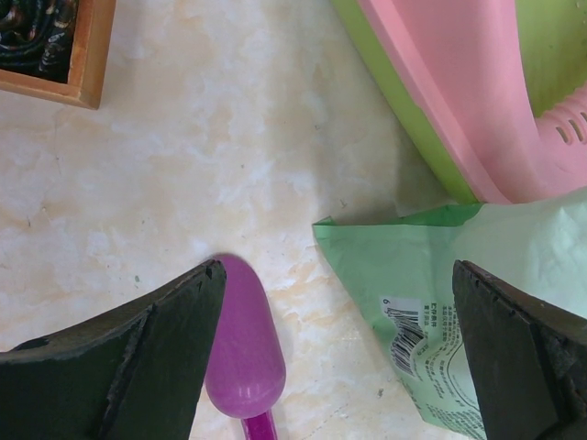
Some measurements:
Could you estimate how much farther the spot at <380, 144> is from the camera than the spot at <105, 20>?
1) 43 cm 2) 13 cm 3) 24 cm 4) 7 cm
4

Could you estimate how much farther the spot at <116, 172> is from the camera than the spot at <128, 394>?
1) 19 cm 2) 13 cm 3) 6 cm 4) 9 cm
1

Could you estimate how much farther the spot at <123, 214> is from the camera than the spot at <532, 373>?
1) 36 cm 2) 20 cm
2

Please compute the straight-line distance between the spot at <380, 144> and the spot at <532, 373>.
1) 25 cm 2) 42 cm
1

